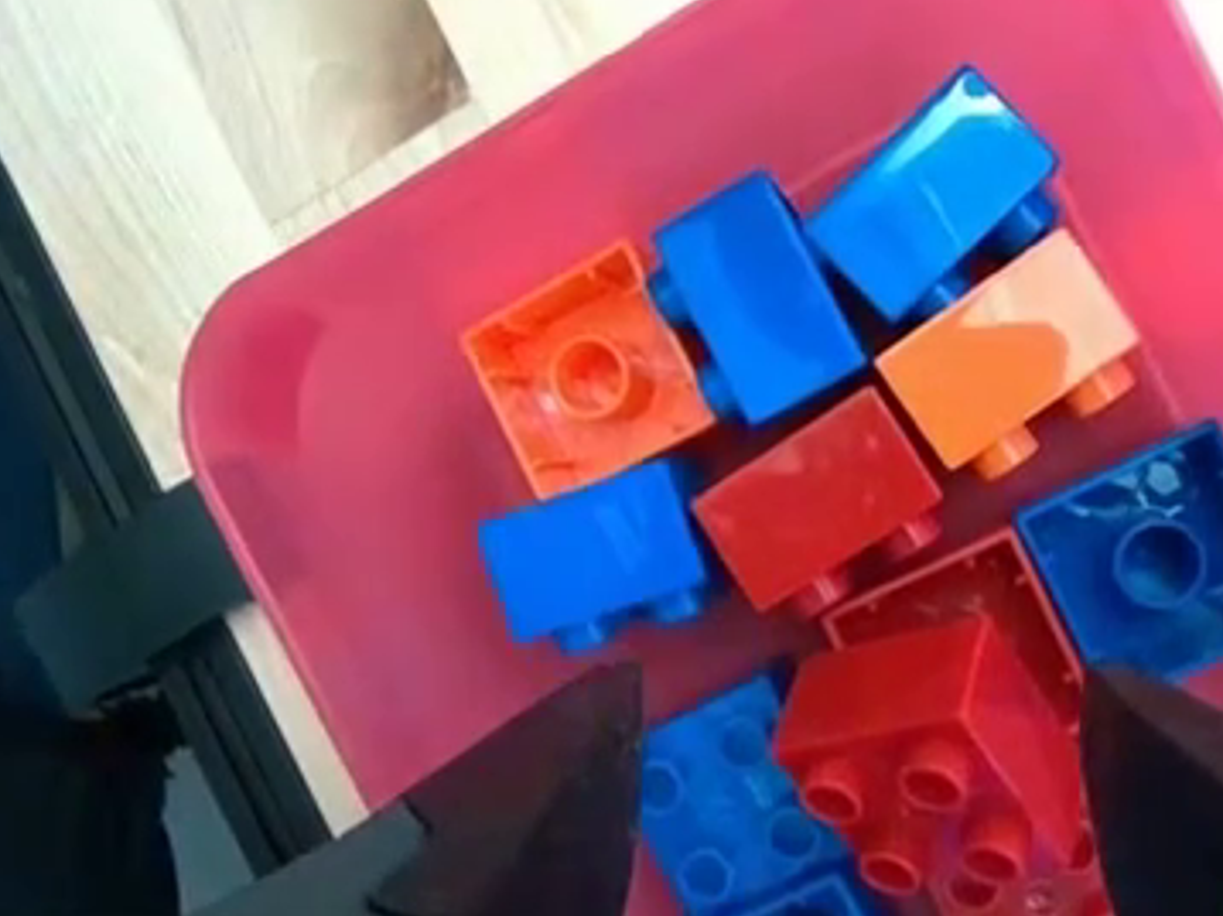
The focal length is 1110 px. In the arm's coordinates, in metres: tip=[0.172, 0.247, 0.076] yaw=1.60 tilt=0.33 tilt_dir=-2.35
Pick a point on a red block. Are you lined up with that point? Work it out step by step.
Red block: pixel (838, 493)
Where the gripper would land: (921, 587)
Error right in the image ≈ -0.011 m
Error up in the image ≈ 0.015 m
Image right, in the arm's axes = (cos(yaw), sin(yaw)) = (cos(1.60), sin(1.60)) = (-0.029, 1.000)
Image up, in the arm's axes = (-sin(yaw), cos(yaw)) = (-1.000, -0.029)
Move = error right × image right + error up × image up = -0.011 × (-0.029, 1.000) + 0.015 × (-1.000, -0.029) = (-0.015, -0.011) m
New position = tip + move = (0.172, 0.247) + (-0.015, -0.011) = (0.157, 0.236) m
Distance to move = √((-0.015)² + (-0.011)²) = 0.019 m
Lined up (within 0.02 m)? 0.019 < 0.02, so yes
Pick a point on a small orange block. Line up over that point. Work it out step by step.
Small orange block: pixel (582, 364)
Where the gripper would land: (921, 587)
Error right in the image ≈ -0.049 m
Error up in the image ≈ 0.033 m
Image right, in the arm's axes = (cos(yaw), sin(yaw)) = (cos(1.60), sin(1.60)) = (-0.029, 1.000)
Image up, in the arm's axes = (-sin(yaw), cos(yaw)) = (-1.000, -0.029)
Move = error right × image right + error up × image up = -0.049 × (-0.029, 1.000) + 0.033 × (-1.000, -0.029) = (-0.032, -0.050) m
New position = tip + move = (0.172, 0.247) + (-0.032, -0.050) = (0.140, 0.197) m
Distance to move = √((-0.032)² + (-0.050)²) = 0.059 m
Lined up to begin with (within 0.02 m)? 0.059 ≥ 0.02, so no
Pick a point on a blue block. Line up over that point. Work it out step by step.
Blue block: pixel (1149, 541)
Where the gripper would land: (921, 587)
Error right in the image ≈ 0.032 m
Error up in the image ≈ 0.008 m
Image right, in the arm's axes = (cos(yaw), sin(yaw)) = (cos(1.60), sin(1.60)) = (-0.029, 1.000)
Image up, in the arm's axes = (-sin(yaw), cos(yaw)) = (-1.000, -0.029)
Move = error right × image right + error up × image up = 0.032 × (-0.029, 1.000) + 0.008 × (-1.000, -0.029) = (-0.009, 0.032) m
New position = tip + move = (0.172, 0.247) + (-0.009, 0.032) = (0.163, 0.279) m
Distance to move = √((-0.009)² + 0.032²) = 0.033 m
Lined up to begin with (within 0.02 m)? 0.033 ≥ 0.02, so no
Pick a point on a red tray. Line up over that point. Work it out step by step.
Red tray: pixel (353, 459)
Where the gripper would land: (921, 587)
Error right in the image ≈ -0.083 m
Error up in the image ≈ 0.018 m
Image right, in the arm's axes = (cos(yaw), sin(yaw)) = (cos(1.60), sin(1.60)) = (-0.029, 1.000)
Image up, in the arm's axes = (-sin(yaw), cos(yaw)) = (-1.000, -0.029)
Move = error right × image right + error up × image up = -0.083 × (-0.029, 1.000) + 0.018 × (-1.000, -0.029) = (-0.016, -0.084) m
New position = tip + move = (0.172, 0.247) + (-0.016, -0.084) = (0.156, 0.163) m
Distance to move = √((-0.016)² + (-0.084)²) = 0.086 m
Lined up to begin with (within 0.02 m)? 0.086 ≥ 0.02, so no
